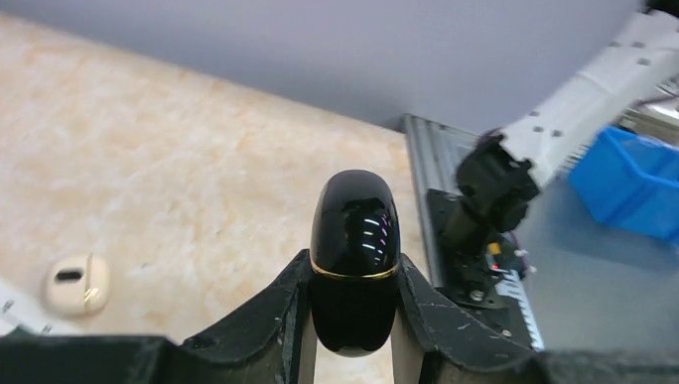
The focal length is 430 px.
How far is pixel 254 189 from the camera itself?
0.528m

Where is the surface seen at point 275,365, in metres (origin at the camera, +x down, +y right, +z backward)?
(0.028, -0.010, -0.067)

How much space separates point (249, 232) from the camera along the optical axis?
47.5cm

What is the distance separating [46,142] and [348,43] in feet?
1.484

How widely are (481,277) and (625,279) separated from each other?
0.915 ft

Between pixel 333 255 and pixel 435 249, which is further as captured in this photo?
pixel 435 249

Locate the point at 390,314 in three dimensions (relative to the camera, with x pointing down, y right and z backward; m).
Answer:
(0.034, 0.014, -0.117)

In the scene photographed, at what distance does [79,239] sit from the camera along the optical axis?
15.90 inches

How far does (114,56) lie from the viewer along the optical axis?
0.646 metres

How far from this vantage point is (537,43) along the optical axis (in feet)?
2.322

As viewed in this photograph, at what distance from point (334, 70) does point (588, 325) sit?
0.543m

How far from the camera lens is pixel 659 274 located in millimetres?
664

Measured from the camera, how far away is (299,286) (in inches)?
4.24

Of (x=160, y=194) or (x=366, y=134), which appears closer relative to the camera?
(x=160, y=194)

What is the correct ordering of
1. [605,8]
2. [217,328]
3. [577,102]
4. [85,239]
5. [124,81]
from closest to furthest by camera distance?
[217,328] < [85,239] < [577,102] < [124,81] < [605,8]

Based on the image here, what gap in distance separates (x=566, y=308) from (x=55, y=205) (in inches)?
23.57

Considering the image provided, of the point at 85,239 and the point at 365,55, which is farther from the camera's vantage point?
the point at 365,55

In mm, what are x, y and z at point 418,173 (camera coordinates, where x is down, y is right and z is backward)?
(-29, 123, -665)

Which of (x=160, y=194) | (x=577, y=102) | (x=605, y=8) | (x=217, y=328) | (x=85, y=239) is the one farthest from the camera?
(x=605, y=8)

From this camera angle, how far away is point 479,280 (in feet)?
1.683

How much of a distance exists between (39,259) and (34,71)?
12.23 inches

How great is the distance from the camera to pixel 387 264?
4.42 inches

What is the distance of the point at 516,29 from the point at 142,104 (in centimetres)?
58.0
